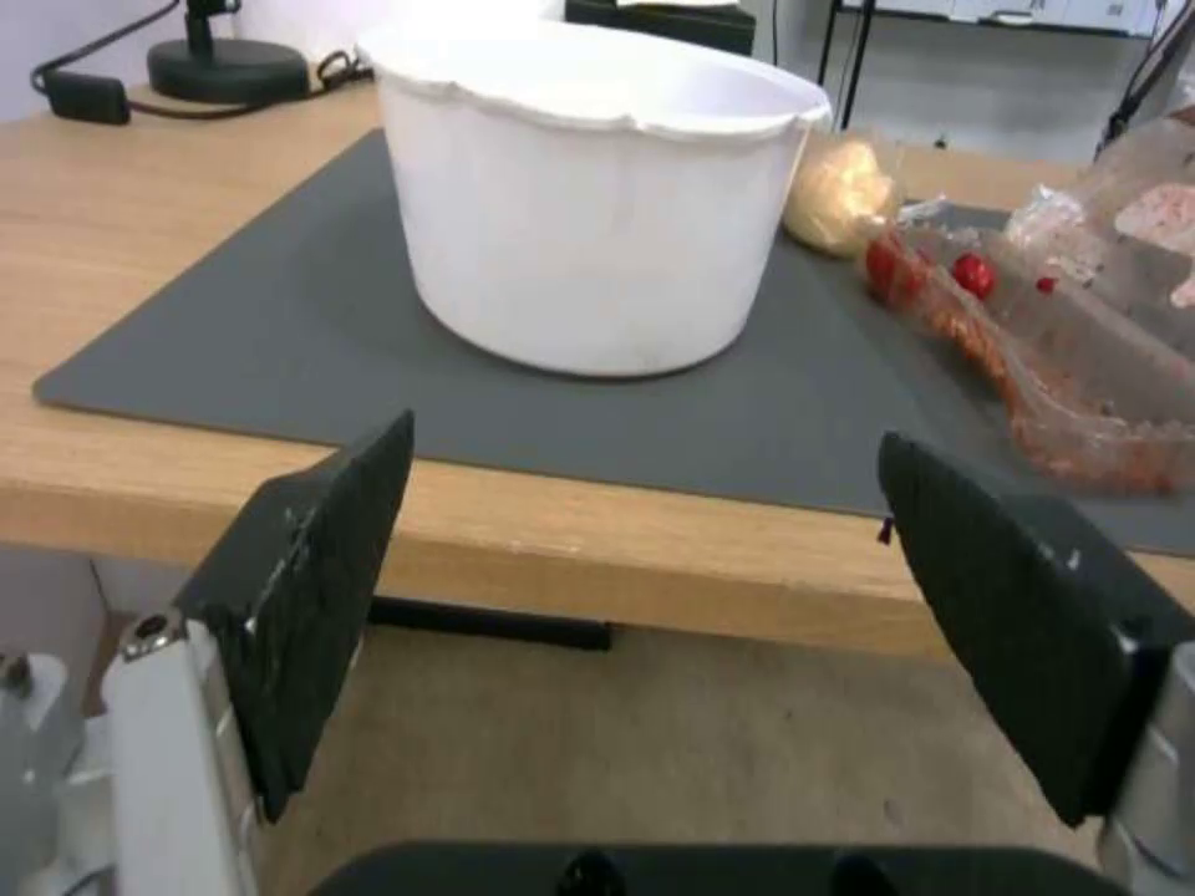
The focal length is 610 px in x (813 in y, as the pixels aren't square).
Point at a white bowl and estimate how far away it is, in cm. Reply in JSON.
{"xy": [595, 176], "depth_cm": 22.7}
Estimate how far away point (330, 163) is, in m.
0.458
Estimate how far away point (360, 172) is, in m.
0.451
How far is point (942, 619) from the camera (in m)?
0.105
